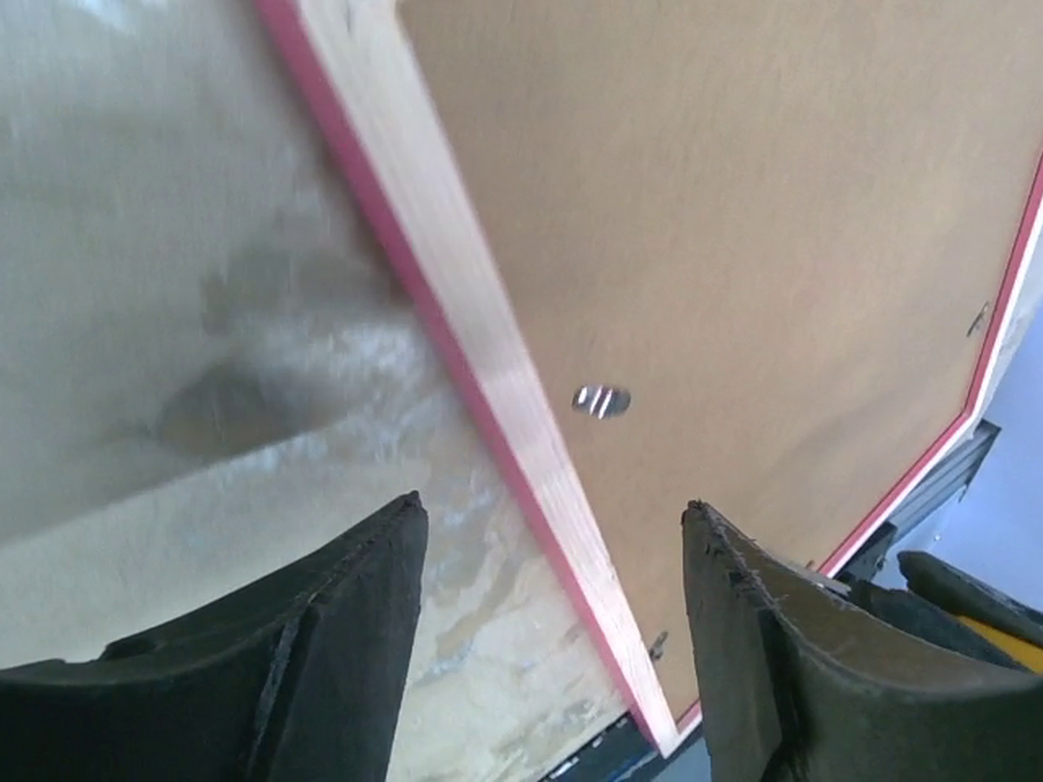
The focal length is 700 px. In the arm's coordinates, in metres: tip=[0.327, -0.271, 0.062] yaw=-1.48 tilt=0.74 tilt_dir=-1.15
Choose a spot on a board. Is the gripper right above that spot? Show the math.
Board: at (704, 196)
Where the gripper would land: (436, 409)
Offset right in the image ≈ 0.079 m
Offset up in the image ≈ 0.042 m
Image right, in the arm's axes = (cos(yaw), sin(yaw)) = (cos(-1.48), sin(-1.48)) = (0.091, -0.996)
Image up, in the arm's axes = (-sin(yaw), cos(yaw)) = (0.996, 0.091)
Move = offset right × image right + offset up × image up = 0.079 × (0.091, -0.996) + 0.042 × (0.996, 0.091) = (0.049, -0.075) m
Target = tip + move = (0.327, -0.271) + (0.049, -0.075) = (0.376, -0.346) m
Distance to move = √(0.049² + (-0.075)²) = 0.090 m
Lined up (within 0.02 m)? 0.090 ≥ 0.02, so no
